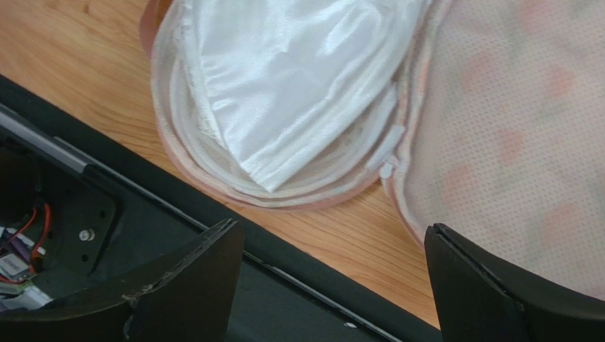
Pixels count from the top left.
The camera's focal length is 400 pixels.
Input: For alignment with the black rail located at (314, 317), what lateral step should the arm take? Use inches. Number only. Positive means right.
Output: -0.5
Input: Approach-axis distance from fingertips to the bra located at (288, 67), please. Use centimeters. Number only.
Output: 12.7
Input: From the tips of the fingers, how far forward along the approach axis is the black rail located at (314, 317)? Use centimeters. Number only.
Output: 2.6
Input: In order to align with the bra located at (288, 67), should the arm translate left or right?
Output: left
